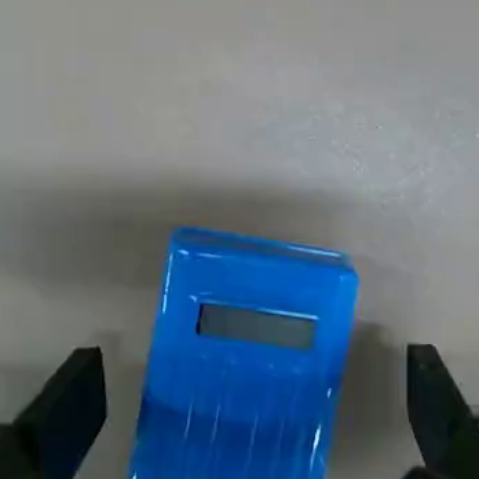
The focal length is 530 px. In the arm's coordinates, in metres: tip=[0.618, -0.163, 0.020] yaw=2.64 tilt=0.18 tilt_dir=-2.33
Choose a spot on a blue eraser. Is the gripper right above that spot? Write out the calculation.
Blue eraser: pixel (247, 350)
Where the gripper would land: (260, 351)
Error right in the picture ≈ -0.003 m
Error up in the picture ≈ 0.005 m
Picture right, in the arm's axes = (cos(yaw), sin(yaw)) = (cos(2.64), sin(2.64)) = (-0.877, 0.481)
Picture up, in the arm's axes = (-sin(yaw), cos(yaw)) = (-0.481, -0.877)
Move = error right × picture right + error up × picture up = -0.003 × (-0.877, 0.481) + 0.005 × (-0.481, -0.877) = (0.000, -0.006) m
New position = tip + move = (0.618, -0.163) + (0.000, -0.006) = (0.618, -0.169) m
Distance to move = √(0.000² + (-0.006)²) = 0.006 m
Lined up (within 0.02 m)? 0.006 < 0.02, so yes
